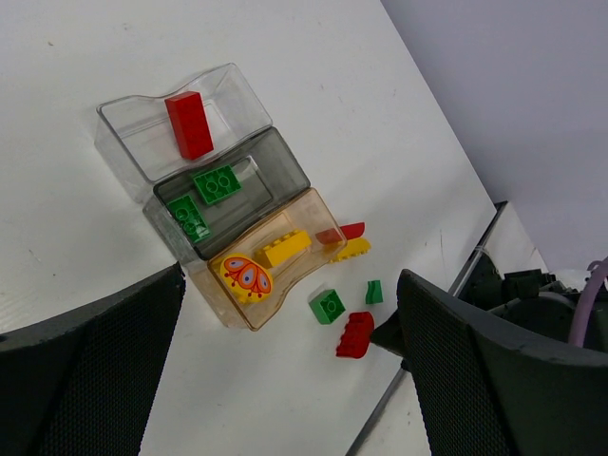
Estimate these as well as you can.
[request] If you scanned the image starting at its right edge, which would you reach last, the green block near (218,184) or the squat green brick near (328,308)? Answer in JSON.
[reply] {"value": "the green block"}
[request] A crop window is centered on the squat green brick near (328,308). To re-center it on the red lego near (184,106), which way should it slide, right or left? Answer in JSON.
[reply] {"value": "left"}
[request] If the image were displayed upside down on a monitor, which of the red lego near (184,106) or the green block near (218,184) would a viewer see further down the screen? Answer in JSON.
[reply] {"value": "the red lego"}
